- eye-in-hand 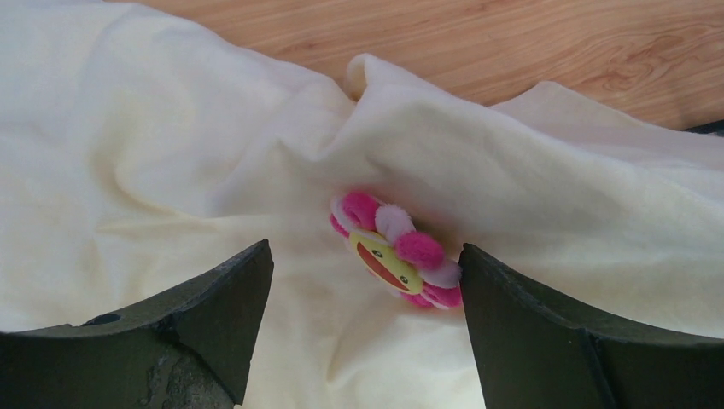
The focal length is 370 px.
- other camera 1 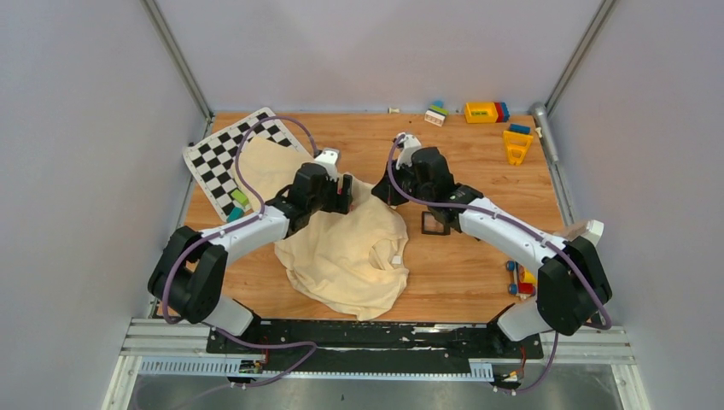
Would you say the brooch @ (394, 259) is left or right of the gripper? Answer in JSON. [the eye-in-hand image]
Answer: {"answer": "right"}
